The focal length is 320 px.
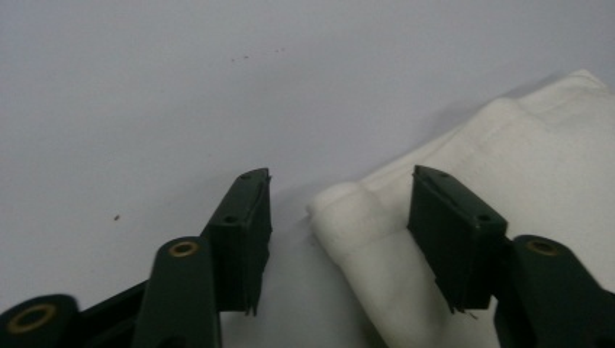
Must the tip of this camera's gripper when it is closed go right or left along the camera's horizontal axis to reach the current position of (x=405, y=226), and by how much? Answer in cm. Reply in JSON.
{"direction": "right", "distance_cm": 1.9}

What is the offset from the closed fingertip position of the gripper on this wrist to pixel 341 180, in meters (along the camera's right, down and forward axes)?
(0.003, -0.005, 0.007)

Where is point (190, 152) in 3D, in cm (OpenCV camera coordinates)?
(-4.6, -0.8, 12.3)

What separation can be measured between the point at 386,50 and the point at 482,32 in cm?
5.4

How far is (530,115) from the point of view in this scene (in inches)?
3.75

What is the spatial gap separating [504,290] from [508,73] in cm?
12.6

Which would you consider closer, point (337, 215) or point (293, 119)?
point (337, 215)

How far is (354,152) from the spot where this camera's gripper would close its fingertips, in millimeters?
22

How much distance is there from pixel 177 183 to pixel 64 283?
0.152 feet

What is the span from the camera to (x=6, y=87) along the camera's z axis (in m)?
0.133

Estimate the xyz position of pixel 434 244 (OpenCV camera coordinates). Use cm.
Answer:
(3.2, 1.8, 8.0)

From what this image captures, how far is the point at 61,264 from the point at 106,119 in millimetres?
58

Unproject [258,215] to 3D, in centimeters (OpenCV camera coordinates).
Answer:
(-1.2, 1.0, 7.8)

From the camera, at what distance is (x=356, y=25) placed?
160 millimetres

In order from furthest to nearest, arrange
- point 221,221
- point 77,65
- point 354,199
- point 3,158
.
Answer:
point 77,65 > point 3,158 > point 354,199 > point 221,221

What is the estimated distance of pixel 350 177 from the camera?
121 millimetres

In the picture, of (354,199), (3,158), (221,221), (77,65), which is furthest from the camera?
(77,65)

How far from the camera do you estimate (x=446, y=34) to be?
160 millimetres

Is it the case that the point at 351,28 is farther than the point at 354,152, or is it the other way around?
the point at 351,28

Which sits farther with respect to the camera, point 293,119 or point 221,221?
point 293,119

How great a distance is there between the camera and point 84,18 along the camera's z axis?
0.153 meters

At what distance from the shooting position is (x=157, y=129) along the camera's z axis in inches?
4.99

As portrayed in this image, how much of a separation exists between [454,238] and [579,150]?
53mm

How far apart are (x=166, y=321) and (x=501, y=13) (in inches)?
8.14

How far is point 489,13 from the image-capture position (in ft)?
0.554

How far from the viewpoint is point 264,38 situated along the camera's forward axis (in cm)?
15.2

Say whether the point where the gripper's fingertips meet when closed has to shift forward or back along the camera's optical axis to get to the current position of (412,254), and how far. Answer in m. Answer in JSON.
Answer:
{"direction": "back", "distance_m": 0.028}
